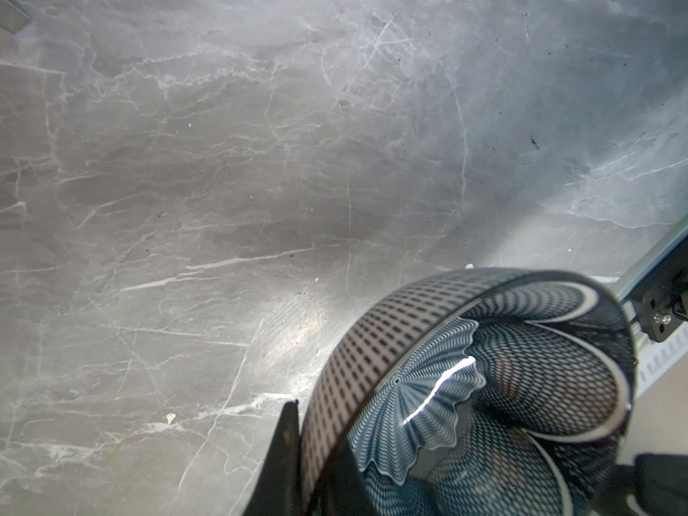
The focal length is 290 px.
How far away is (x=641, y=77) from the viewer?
267 millimetres

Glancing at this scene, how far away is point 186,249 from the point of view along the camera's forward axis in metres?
0.174

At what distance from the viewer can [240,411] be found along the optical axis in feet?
0.683

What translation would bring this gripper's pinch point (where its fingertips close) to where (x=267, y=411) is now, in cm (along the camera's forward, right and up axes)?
(12.0, -4.8, -6.0)

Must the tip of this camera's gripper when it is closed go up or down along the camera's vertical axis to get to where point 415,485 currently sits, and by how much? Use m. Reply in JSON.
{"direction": "down", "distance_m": 0.039}

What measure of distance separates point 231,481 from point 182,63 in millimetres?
274

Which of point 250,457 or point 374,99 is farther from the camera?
point 250,457

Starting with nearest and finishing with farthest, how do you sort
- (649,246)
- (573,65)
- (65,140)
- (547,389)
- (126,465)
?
(547,389), (65,140), (126,465), (573,65), (649,246)

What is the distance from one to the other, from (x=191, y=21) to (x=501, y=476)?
10.01 inches

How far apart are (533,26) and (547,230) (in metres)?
0.147

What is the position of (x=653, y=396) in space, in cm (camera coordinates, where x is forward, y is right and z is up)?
(37.4, 34.9, -14.7)

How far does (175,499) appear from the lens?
0.205 meters

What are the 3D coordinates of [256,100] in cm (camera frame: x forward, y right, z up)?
(17.1, -5.4, 9.0)

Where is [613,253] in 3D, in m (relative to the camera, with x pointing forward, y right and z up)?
(0.303, 0.251, 0.004)

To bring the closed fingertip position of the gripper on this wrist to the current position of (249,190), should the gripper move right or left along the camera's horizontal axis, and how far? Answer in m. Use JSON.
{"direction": "left", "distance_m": 0.051}

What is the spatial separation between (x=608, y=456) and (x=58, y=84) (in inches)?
11.28

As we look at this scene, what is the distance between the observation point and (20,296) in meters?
0.148

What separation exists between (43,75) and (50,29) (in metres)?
0.022

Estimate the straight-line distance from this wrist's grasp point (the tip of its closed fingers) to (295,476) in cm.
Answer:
3.3

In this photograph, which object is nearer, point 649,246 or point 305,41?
point 305,41

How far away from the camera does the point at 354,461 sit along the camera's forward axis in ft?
0.229

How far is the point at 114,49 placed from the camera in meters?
0.142

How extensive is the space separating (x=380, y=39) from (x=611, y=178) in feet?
0.779

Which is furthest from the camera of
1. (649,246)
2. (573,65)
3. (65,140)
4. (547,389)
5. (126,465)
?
(649,246)

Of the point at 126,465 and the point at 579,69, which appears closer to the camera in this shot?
the point at 126,465

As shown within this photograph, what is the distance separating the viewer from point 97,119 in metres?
0.145

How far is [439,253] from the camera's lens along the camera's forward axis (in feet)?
0.779
